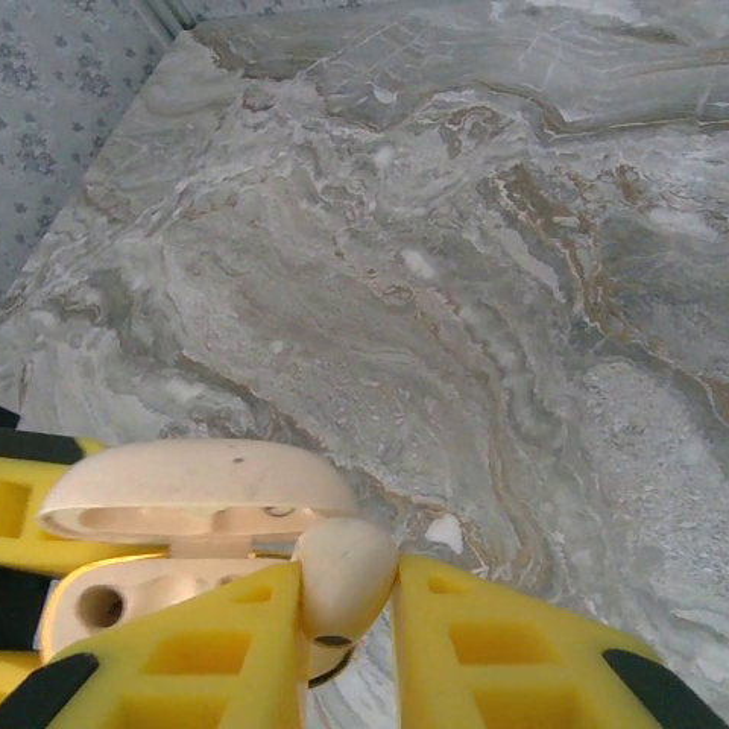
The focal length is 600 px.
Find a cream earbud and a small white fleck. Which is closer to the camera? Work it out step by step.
Cream earbud: pixel (347, 564), depth ≈ 8.1 cm
Small white fleck: pixel (445, 532), depth ≈ 31.7 cm
Comparison: 8.1 < 31.7
Closer: cream earbud
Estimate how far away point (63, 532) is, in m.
0.093
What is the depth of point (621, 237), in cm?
34.6
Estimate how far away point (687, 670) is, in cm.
24.9
